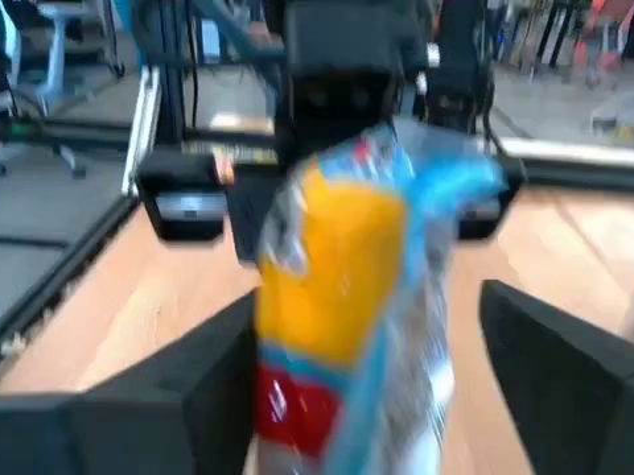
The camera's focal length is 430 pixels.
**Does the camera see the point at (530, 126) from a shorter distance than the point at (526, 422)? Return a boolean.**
False

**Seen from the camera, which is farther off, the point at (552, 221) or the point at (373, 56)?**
The point at (552, 221)

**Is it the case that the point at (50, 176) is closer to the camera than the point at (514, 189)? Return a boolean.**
False

